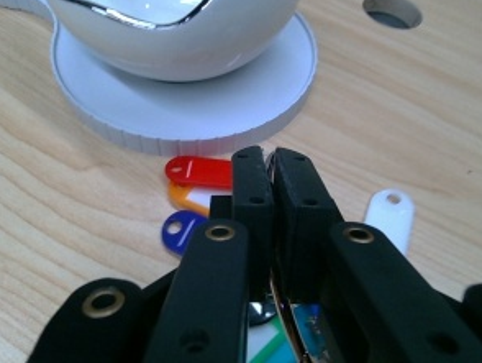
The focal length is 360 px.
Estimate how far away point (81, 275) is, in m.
0.159
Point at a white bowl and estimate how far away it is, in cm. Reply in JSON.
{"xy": [174, 23], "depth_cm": 14.6}
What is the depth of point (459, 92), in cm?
24.5
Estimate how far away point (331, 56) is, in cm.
25.5
